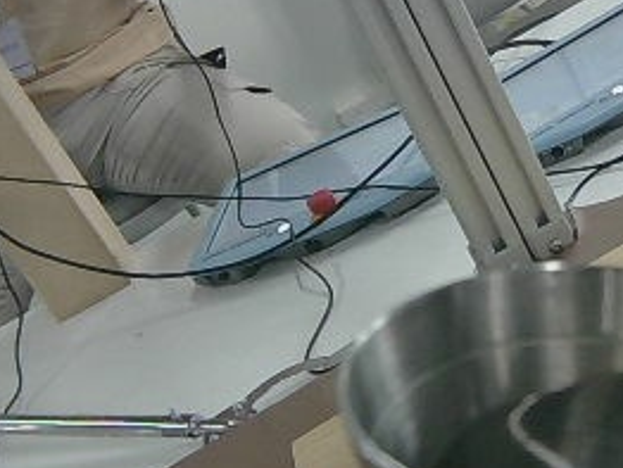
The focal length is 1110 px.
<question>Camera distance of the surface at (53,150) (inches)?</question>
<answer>Its depth is about 51.8 inches.</answer>
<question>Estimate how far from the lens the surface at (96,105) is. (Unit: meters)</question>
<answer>Approximately 1.670 meters.</answer>
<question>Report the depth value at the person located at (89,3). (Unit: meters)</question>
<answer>That's 1.689 meters.</answer>
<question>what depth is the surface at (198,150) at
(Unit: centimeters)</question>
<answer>153.4 centimeters or so.</answer>
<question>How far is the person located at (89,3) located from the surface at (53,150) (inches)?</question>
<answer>Best guess: 17.7 inches.</answer>
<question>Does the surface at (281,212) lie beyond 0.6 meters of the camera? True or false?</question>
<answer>True.</answer>
